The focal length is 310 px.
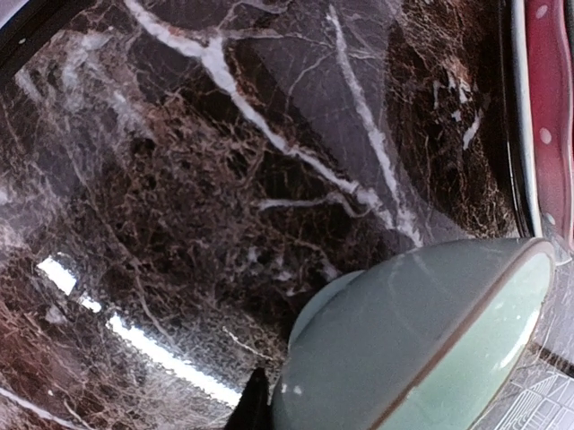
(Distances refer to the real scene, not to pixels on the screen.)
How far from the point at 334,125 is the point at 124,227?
3.08 inches

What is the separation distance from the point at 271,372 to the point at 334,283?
48 mm

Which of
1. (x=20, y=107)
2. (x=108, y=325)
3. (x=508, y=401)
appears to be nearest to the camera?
(x=20, y=107)

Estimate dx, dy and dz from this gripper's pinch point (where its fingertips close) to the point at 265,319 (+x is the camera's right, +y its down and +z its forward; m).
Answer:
(-0.008, -0.015, 0.021)

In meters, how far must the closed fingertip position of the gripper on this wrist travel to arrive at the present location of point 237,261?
0.044

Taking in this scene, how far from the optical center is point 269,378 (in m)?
0.122

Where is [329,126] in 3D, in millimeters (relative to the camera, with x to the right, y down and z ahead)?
(17, -31, 103)

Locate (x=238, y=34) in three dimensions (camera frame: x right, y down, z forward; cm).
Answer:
(-1.3, -5.7, 8.5)

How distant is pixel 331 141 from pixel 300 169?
0.050 feet

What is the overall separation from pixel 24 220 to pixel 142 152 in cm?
4.6

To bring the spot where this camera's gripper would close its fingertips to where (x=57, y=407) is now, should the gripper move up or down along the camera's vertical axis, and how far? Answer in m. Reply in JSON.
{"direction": "down", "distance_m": 0.029}

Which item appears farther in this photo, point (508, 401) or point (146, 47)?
point (508, 401)

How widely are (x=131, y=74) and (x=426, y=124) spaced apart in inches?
4.48

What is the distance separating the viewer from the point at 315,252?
0.113 m

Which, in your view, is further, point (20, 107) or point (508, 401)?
point (508, 401)

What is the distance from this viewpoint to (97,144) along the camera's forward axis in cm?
7.9

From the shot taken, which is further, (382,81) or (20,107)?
(382,81)

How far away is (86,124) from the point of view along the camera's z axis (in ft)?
0.251

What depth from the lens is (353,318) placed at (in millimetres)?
65

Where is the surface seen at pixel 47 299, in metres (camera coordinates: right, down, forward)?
(-0.080, 0.029, 0.083)

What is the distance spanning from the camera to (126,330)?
0.096m

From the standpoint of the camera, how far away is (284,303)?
11.5cm

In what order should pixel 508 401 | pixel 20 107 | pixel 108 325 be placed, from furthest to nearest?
pixel 508 401 → pixel 108 325 → pixel 20 107

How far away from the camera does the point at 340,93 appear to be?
0.101 meters

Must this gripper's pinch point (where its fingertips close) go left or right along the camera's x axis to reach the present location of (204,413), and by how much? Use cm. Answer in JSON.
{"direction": "left", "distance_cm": 3.6}

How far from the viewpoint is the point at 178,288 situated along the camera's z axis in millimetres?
99

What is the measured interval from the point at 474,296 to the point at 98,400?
5.43 inches
